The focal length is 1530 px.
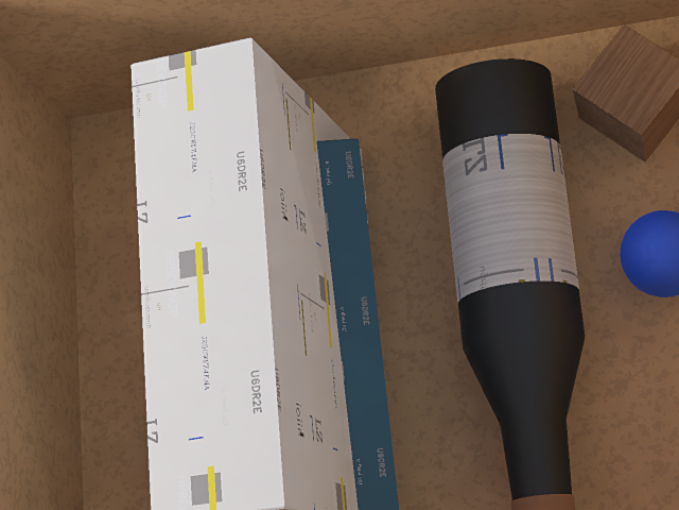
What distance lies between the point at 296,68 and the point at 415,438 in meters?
0.211

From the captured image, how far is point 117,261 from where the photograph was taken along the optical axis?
84.1 centimetres

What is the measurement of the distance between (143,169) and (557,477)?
239 millimetres

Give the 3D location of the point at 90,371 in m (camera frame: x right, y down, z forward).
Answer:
(-0.135, 0.063, 0.827)

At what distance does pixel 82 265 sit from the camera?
0.845m

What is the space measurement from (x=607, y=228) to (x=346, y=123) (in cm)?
15.4

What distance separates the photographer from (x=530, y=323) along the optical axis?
717mm

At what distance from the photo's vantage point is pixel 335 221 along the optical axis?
73.5 cm

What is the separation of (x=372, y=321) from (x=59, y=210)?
8.18 inches

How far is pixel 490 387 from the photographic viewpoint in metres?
0.729

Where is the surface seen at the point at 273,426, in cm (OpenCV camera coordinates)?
(-2.7, 7.0, 62.6)

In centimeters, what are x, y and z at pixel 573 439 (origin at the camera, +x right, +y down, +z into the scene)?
(11.6, 9.2, 75.7)

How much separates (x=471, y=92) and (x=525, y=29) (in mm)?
70

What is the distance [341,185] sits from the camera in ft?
2.424

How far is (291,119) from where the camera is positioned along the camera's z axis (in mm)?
710

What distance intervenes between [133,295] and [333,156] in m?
0.159

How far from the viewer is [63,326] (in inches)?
32.11

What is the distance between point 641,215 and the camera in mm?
779
